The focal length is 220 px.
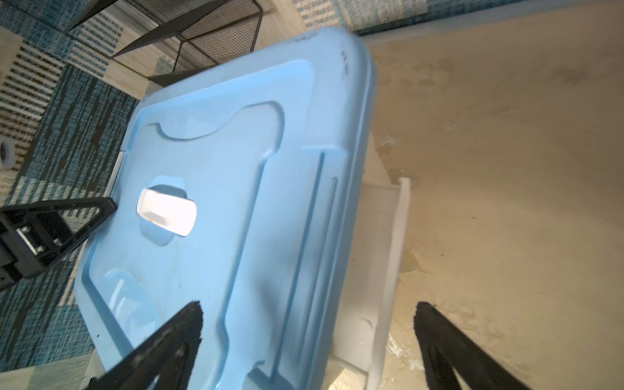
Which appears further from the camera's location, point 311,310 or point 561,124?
point 561,124

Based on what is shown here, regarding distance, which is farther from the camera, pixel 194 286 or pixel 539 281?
pixel 539 281

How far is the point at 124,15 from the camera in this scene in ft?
1.711

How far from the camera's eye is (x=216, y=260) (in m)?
0.140

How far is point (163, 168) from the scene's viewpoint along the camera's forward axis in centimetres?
21.0

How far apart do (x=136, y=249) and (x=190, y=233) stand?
0.292 ft

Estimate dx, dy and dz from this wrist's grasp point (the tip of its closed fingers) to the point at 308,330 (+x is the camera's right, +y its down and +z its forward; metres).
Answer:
(0.001, 0.004, -0.001)

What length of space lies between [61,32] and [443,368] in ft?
2.627

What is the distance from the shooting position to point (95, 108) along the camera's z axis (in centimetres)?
53.5

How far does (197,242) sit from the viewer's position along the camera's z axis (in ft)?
0.509

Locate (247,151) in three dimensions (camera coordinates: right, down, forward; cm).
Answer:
(-4.0, -2.5, 14.5)

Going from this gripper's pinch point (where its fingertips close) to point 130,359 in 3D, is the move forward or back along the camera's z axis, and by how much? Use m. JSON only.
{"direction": "back", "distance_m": 0.030}

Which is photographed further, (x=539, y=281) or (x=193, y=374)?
(x=539, y=281)

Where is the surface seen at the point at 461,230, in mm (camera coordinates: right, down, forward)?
(146, 34, 210)

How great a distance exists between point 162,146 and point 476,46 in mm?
354

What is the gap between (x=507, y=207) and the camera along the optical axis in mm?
195

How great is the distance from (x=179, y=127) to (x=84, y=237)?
157 millimetres

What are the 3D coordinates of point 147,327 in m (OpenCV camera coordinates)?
(-0.124, 0.097, 0.169)

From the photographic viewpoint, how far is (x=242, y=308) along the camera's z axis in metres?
0.119

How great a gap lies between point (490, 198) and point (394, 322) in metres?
0.145

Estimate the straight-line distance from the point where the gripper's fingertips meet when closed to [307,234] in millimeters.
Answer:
33

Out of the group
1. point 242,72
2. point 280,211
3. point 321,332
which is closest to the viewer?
point 321,332

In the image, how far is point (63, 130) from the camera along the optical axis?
50.2 cm

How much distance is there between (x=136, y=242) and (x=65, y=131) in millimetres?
525

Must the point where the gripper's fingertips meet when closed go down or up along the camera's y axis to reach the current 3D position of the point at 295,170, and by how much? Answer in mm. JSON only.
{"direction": "up", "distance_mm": 61}

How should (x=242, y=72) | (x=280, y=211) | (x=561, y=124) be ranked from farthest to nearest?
(x=561, y=124), (x=242, y=72), (x=280, y=211)

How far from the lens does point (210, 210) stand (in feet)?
0.506
